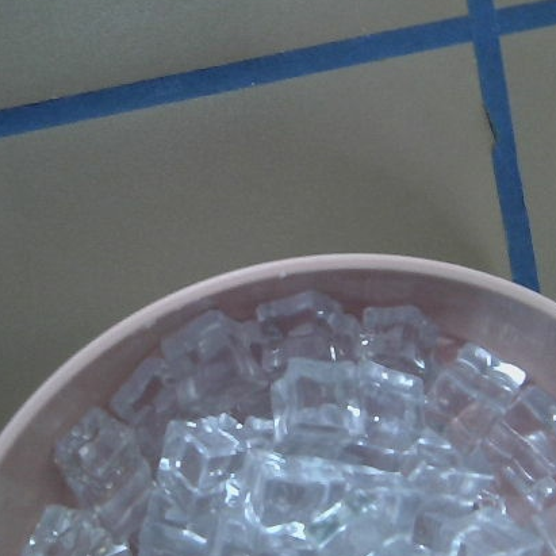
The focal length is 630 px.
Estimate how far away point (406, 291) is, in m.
0.171
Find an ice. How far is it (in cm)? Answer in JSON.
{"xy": [98, 457], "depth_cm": 19.2}
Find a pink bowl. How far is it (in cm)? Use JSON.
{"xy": [530, 332], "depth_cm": 16.2}
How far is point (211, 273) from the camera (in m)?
0.239
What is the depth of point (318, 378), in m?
0.184
